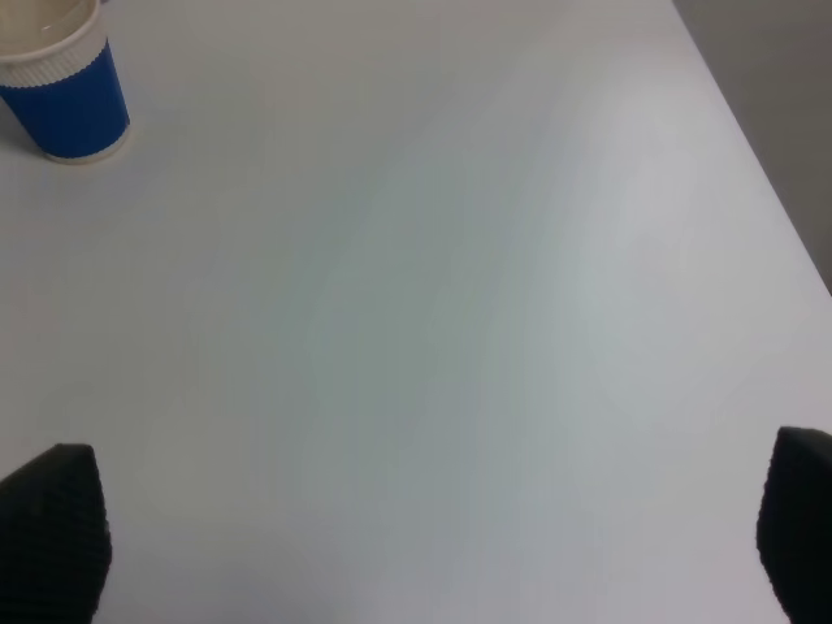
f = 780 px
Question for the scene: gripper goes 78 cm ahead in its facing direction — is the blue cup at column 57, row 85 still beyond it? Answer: No.
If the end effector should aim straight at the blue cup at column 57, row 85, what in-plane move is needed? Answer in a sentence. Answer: Move 19.4 cm to the left and 2.7 cm up to align with the blue cup at column 57, row 85.
